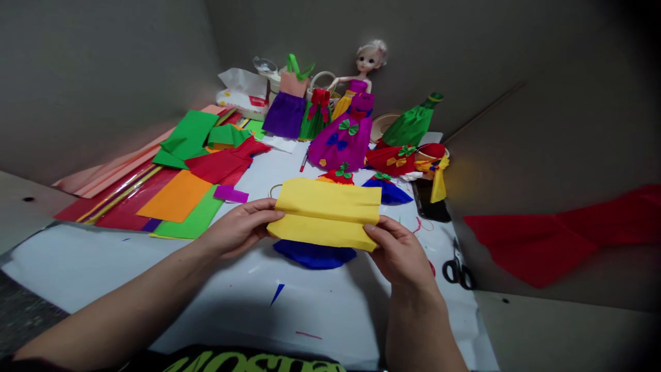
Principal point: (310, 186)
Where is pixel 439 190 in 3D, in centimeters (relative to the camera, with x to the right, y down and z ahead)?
(35.1, 1.4, 43.8)

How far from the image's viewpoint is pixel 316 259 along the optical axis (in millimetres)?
266

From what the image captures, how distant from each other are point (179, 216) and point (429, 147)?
0.675 metres

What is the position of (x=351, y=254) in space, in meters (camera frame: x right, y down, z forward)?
(0.074, 0.165, 0.293)

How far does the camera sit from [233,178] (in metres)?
0.375

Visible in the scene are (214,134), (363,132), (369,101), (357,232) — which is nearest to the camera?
(357,232)

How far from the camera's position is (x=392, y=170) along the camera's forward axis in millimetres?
469

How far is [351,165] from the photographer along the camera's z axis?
0.433 m

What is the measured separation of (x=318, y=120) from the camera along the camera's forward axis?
475 mm

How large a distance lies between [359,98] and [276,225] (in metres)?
0.357

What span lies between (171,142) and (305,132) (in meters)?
0.333

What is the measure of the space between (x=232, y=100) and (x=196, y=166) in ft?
1.106

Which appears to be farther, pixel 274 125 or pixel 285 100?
pixel 274 125

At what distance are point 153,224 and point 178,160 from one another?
0.575 ft

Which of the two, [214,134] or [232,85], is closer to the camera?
[214,134]

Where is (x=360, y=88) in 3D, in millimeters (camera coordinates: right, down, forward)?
(127, -329, 408)

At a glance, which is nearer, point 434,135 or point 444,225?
point 444,225

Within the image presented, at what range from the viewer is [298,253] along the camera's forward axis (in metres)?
0.263

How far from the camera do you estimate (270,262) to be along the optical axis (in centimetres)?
28.2

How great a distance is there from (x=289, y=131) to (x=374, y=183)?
0.329 metres

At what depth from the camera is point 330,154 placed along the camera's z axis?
1.331 ft

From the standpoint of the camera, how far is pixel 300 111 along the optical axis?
46.3 centimetres

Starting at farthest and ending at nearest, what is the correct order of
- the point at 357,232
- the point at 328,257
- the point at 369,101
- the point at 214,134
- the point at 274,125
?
the point at 274,125
the point at 214,134
the point at 369,101
the point at 328,257
the point at 357,232
